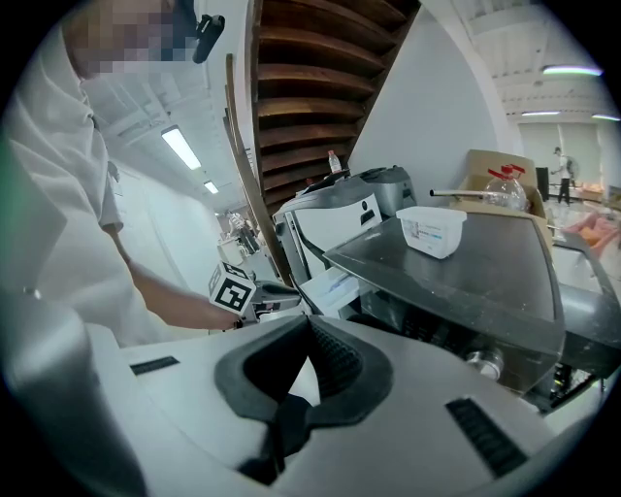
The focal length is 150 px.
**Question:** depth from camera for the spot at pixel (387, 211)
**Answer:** Approximately 111.9 cm.

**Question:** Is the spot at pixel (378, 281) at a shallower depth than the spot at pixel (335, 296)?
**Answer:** Yep.

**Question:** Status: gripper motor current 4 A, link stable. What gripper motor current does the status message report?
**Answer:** The reported gripper motor current is 4 A.

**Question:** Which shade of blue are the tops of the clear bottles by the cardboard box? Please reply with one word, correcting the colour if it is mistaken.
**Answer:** Red

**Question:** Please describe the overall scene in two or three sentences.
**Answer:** The photograph shows an indoor space with white walls and ceiling lights, seen through a wide-angle lens above a grey gripper. A person in a white top stands on the left near a cube bearing black-and-white markers, while a white plastic tub rests on a dark, glossy surface to the right. Curved wooden steps rise in the background, and a cardboard box and clear bottles are visible further to the right.

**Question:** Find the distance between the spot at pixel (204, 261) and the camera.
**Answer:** Approximately 270.6 cm.

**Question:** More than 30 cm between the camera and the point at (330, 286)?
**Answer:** Yep.

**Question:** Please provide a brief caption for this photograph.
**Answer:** Gripper view of a cluttered indoor workspace

